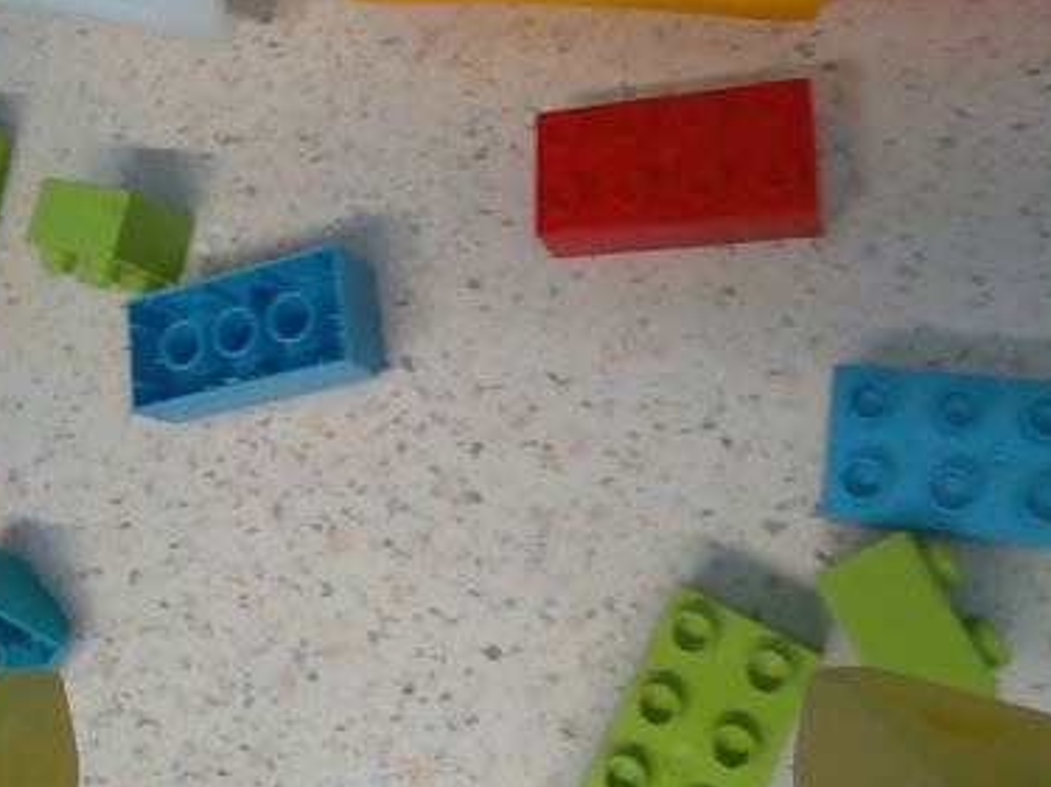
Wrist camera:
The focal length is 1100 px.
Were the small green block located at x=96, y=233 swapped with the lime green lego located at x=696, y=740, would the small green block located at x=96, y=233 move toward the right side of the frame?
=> Yes
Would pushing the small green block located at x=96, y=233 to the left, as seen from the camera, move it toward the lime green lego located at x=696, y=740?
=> No
